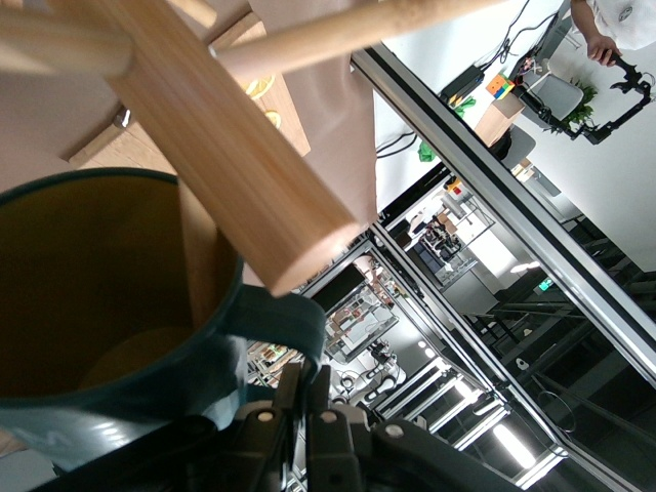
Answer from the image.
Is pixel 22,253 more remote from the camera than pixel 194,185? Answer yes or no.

Yes

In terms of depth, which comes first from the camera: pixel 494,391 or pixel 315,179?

Pixel 315,179

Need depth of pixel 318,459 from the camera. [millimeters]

93 millimetres

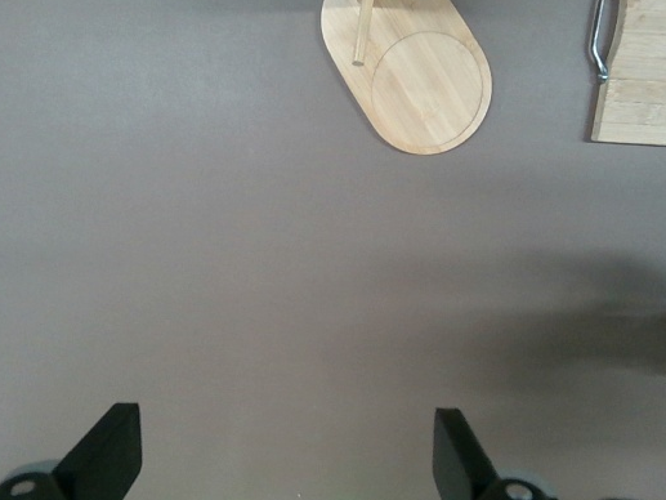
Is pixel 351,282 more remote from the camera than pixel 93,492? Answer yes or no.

Yes

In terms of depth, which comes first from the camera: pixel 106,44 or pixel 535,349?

Pixel 106,44

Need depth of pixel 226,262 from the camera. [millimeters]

599 millimetres

